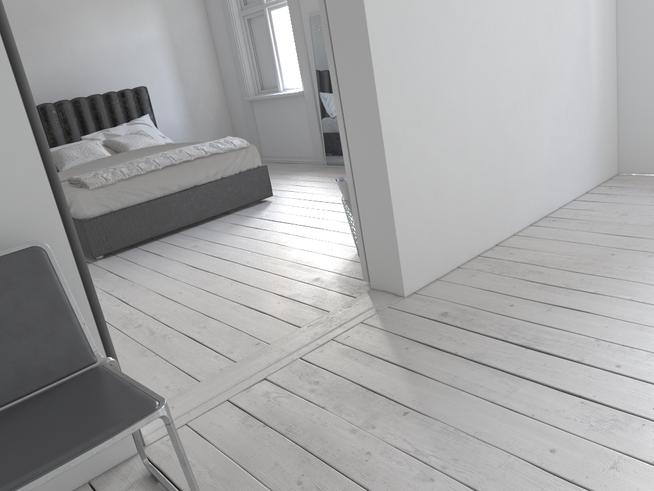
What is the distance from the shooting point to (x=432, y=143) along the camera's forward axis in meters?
2.65

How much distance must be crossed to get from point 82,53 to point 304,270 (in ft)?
15.0

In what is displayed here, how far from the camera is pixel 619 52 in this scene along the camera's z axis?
3.74 metres

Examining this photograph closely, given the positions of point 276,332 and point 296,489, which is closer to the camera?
point 296,489

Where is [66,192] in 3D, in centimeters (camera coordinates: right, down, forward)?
(-192, -37, 418)

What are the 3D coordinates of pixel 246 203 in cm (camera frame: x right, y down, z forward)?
(-70, -35, 491)

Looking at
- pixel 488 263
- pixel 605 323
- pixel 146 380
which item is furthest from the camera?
pixel 488 263

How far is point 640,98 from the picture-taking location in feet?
12.3

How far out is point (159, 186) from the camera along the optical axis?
171 inches

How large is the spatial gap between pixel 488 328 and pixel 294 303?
0.98m

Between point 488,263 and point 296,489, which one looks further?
point 488,263

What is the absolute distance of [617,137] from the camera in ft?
12.9

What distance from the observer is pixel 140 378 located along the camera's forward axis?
7.72 feet

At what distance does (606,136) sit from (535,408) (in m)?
2.70

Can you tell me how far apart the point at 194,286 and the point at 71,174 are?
208 cm

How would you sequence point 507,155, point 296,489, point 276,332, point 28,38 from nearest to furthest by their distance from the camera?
point 296,489
point 276,332
point 507,155
point 28,38

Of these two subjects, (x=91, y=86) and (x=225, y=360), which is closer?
(x=225, y=360)

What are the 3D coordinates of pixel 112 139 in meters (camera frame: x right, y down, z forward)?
(-2.11, -1.02, 5.58)

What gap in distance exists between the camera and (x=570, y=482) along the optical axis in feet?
4.75

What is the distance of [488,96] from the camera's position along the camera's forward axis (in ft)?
9.46

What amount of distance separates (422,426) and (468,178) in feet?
4.89

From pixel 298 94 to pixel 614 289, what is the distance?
14.8 ft

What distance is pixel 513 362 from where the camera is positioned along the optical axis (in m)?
2.00
